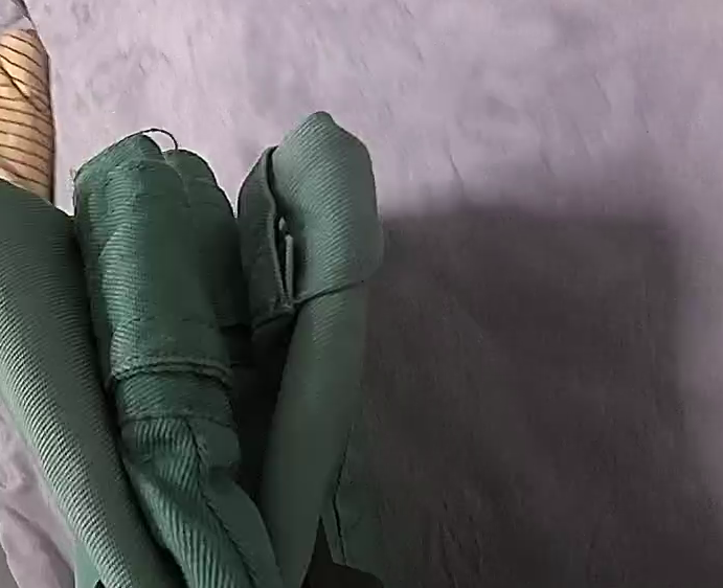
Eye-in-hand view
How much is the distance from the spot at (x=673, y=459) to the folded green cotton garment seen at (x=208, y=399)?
The distance of the spot at (x=673, y=459) from the folded green cotton garment seen at (x=208, y=399) is about 0.114 metres.

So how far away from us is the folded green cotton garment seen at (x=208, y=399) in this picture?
The folded green cotton garment seen at (x=208, y=399) lies at roughly 0.083 metres from the camera.

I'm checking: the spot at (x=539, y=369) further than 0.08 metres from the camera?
yes

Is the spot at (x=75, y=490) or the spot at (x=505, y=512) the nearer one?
Depth-wise, of the spot at (x=75, y=490) and the spot at (x=505, y=512), the nearer is the spot at (x=75, y=490).

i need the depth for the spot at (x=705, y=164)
From the lens, the spot at (x=705, y=164) is about 0.131 metres away.

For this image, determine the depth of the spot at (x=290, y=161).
Looking through the camera, the spot at (x=290, y=161) is about 0.106 metres away.

